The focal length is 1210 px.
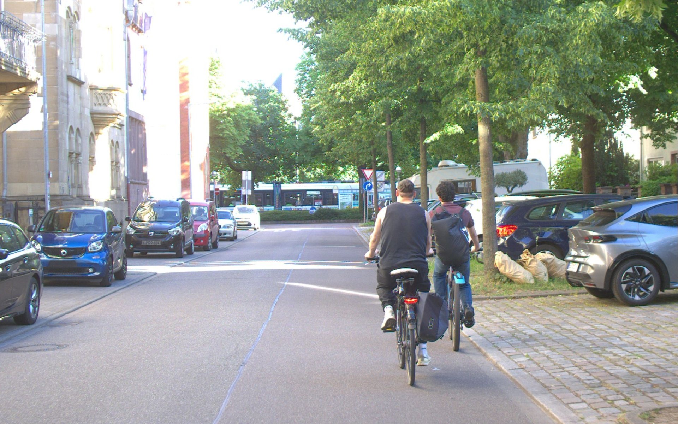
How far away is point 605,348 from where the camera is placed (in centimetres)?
1251

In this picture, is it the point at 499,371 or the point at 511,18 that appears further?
the point at 511,18

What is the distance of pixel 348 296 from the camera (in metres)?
20.7

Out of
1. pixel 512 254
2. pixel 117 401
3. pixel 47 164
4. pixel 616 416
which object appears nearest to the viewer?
pixel 616 416

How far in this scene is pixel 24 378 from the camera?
11.5m

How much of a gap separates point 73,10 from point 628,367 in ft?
90.5

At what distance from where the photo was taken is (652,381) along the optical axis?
33.4ft

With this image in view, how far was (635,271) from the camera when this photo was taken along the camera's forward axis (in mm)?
15923

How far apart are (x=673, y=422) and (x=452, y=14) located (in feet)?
28.7

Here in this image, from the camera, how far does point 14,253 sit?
15627 millimetres

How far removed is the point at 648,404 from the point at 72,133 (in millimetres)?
28298

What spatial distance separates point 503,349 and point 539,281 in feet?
21.0

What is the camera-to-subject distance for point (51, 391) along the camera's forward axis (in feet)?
34.8

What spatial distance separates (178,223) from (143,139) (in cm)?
1467

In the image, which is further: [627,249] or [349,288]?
[349,288]

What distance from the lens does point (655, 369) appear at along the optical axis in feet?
35.4

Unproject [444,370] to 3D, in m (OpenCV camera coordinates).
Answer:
(0.95, 1.42, 10.66)

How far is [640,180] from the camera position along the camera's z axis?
5578 centimetres

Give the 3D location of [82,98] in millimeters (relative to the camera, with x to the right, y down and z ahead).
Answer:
(-7688, -3283, 36537)

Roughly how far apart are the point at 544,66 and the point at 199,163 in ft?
183

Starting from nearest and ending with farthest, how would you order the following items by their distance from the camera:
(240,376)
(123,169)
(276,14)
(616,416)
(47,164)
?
(616,416), (240,376), (276,14), (47,164), (123,169)

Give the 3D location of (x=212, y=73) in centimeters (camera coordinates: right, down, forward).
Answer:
(-783, -837, 7607)

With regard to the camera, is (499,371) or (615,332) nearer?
(499,371)
